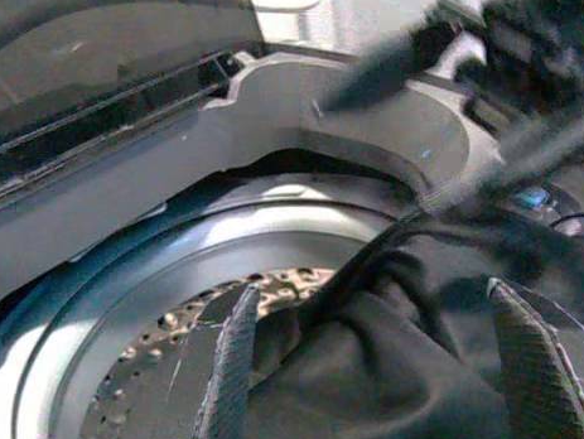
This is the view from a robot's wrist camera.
The range from the camera to pixel (570, 266) is 9 inches.
Looking through the camera, pixel (30, 101) is about 16 inches away.
Between the dark fabric at (399, 395) and pixel (177, 46), the object deeper in the scene is pixel (177, 46).
The range from the camera to pixel (178, 329) is 23 inches.
Pixel (145, 292) is at a depth of 21 inches.
